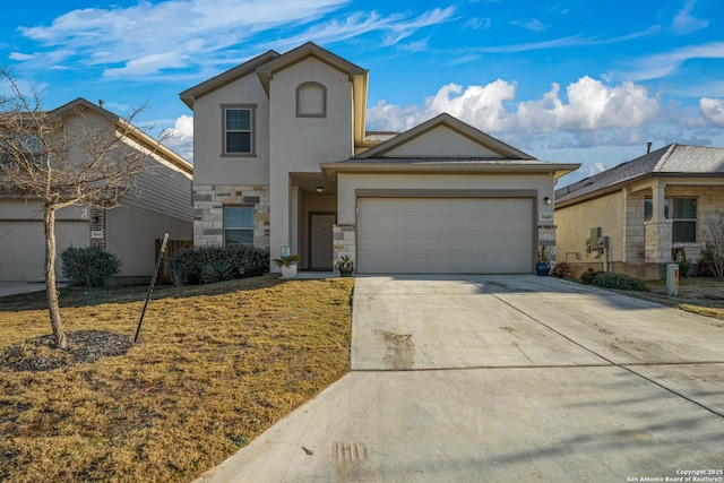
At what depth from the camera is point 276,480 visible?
3494mm

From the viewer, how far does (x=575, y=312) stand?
833 cm

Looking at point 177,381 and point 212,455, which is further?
point 177,381

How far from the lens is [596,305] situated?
889 centimetres

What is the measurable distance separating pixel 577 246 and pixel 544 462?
17.6 m

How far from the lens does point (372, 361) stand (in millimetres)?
5977

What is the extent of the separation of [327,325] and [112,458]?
4.08 meters

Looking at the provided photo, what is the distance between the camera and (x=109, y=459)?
3568 mm

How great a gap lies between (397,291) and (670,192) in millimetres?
11254

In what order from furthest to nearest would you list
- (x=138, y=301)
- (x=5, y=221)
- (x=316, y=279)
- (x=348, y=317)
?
(x=5, y=221) > (x=316, y=279) > (x=138, y=301) > (x=348, y=317)

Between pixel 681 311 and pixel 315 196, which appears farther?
pixel 315 196

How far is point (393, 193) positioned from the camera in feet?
44.3

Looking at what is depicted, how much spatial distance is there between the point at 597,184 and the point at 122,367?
1796 centimetres

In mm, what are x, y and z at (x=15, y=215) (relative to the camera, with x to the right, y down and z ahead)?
(-11298, -848, 15492)

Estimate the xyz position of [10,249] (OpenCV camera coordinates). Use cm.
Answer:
(-1145, 26, 1550)

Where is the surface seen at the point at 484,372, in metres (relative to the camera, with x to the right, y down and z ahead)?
(1.44, 1.54, 5.58)

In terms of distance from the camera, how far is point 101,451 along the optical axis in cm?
368

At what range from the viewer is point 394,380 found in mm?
5379

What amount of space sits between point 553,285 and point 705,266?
778 cm

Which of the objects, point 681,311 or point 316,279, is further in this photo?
point 316,279

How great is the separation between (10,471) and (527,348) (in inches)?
222

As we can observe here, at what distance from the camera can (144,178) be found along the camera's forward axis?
16.9m

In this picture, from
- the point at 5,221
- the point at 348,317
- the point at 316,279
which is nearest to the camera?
the point at 348,317
